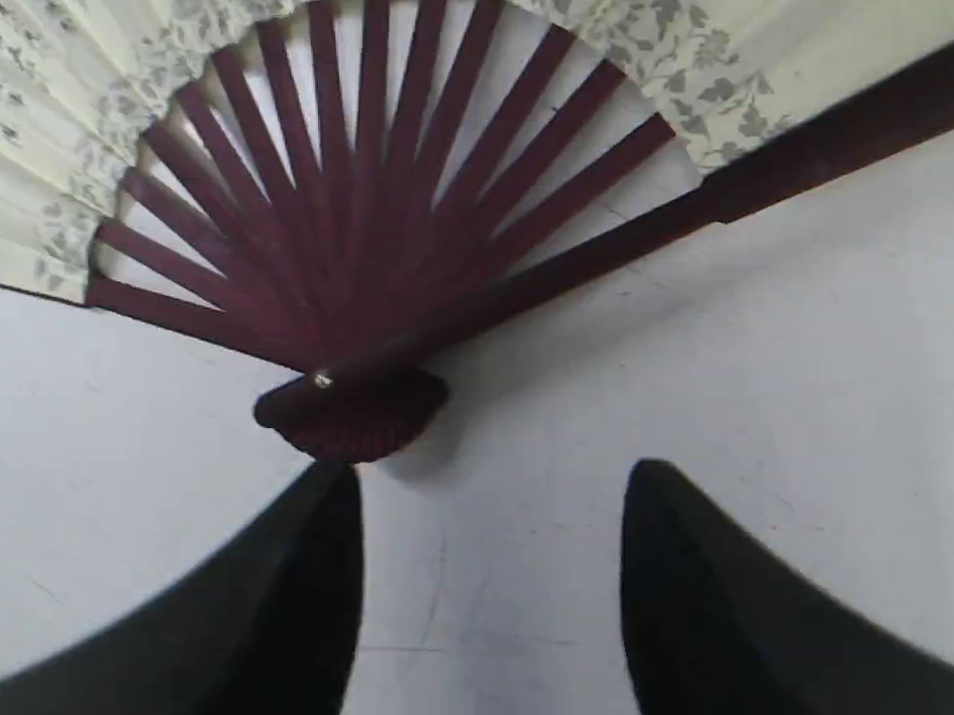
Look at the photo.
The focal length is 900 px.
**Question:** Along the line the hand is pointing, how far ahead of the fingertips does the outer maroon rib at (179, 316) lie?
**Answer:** Roughly 176mm.

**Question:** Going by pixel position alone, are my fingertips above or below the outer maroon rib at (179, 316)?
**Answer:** The fingertips appear below the outer maroon rib at (179, 316) in the frame.

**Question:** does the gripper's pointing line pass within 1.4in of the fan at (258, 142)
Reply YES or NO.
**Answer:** NO

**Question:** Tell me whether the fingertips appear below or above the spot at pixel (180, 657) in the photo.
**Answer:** In the photo, the fingertips are above the spot at pixel (180, 657).

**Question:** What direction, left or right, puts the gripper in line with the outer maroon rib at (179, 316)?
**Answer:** From what I can see, left.

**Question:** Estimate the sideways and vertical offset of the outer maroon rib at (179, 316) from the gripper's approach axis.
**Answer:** You'd move 100mm left and 33mm down.

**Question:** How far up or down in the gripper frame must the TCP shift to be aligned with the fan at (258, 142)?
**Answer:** Move 23mm up.

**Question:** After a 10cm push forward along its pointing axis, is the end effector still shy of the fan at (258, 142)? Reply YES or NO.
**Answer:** YES

